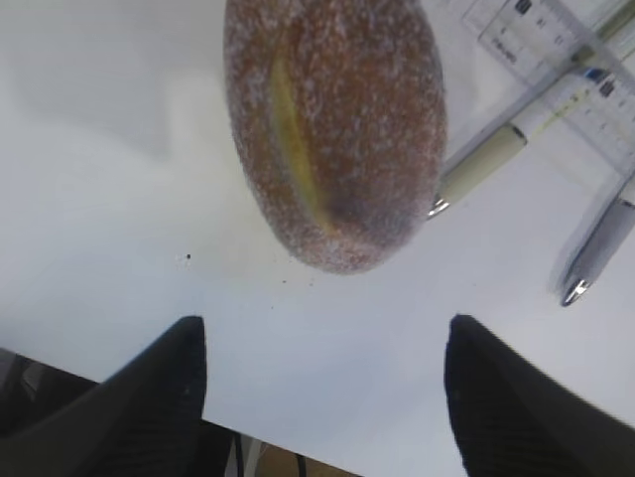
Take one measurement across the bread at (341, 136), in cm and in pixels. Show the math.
Actual span ≈ 5.7 cm
Edge pixels: (234, 136), (444, 136)
Apparent span = 444 - 234 = 210 px
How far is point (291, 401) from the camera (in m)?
0.23
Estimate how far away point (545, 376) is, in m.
0.09
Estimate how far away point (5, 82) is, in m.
0.16
